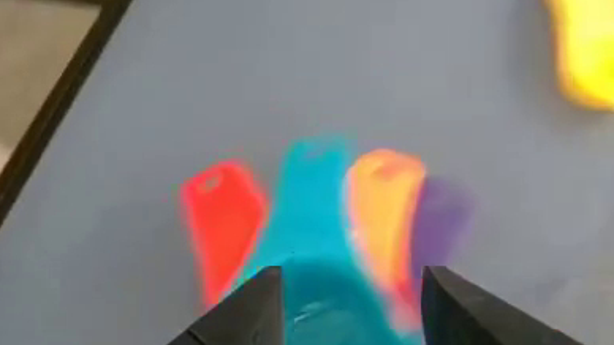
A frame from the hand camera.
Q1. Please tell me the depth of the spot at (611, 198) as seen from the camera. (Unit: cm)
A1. Measured from the camera, the spot at (611, 198) is 23.7 cm away.

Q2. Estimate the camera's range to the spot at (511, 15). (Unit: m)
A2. The camera is separated from the spot at (511, 15) by 0.296 m.

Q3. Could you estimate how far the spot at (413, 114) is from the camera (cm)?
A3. In camera coordinates, the spot at (413, 114) has a depth of 26.8 cm.

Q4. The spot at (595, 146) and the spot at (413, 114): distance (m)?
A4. As the crow flies, the spot at (595, 146) to the spot at (413, 114) is 0.090 m.

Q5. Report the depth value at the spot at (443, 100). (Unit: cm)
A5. The spot at (443, 100) appears at a camera distance of 27.1 cm.

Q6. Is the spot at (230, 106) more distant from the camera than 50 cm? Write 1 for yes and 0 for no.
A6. 0

